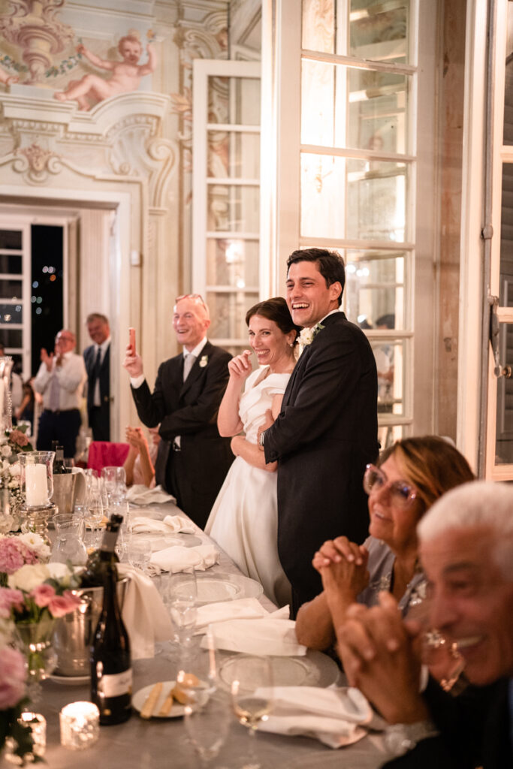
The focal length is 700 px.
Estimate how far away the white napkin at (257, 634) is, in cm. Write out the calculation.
Endpoints: (215, 647), (305, 648)
Real size ≈ 18.6 cm
Size in pixels = √((305 - 215)² + (648 - 647)²) = 90 px
Depth = focal length · real size / size in pixels = 700 · 18.6 / 90 = 144.7 cm
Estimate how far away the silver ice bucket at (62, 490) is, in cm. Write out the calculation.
Endpoints: (64, 473), (63, 514)
Real size ≈ 14.4 cm
Size in pixels = √((64 - 63)² + (514 - 473)²) = 41 px
Depth = focal length · real size / size in pixels = 700 · 14.4 / 41 = 245.9 cm
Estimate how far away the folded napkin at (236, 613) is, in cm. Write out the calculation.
Endpoints: (194, 631), (268, 611)
Real size ≈ 17.5 cm
Size in pixels = √((268 - 194)² + (631 - 611)²) = 77 px
Depth = focal length · real size / size in pixels = 700 · 17.5 / 77 = 159.1 cm
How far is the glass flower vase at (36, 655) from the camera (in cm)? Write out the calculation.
Endpoints: (19, 623), (36, 701)
Real size ≈ 12.8 cm
Size in pixels = √((36 - 19)² + (701 - 623)²) = 80 px
Depth = focal length · real size / size in pixels = 700 · 12.8 / 80 = 112.0 cm
